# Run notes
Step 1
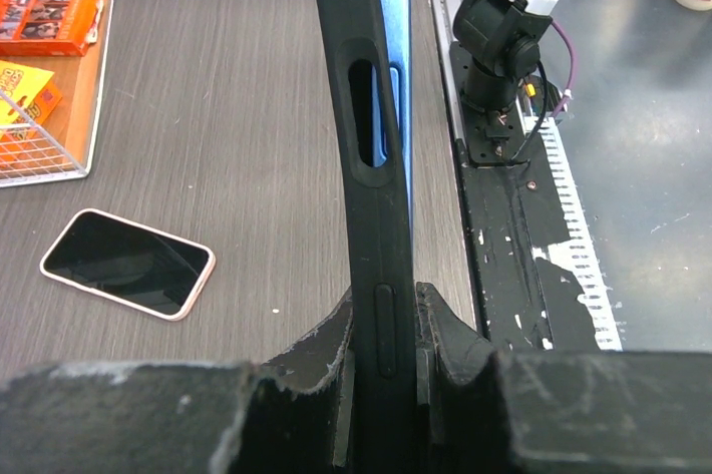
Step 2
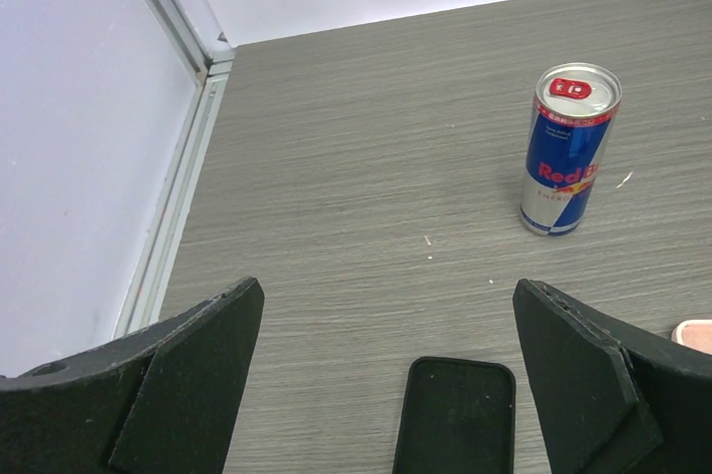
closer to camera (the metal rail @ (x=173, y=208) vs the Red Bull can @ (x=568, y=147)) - the Red Bull can
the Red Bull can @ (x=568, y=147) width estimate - 49 mm
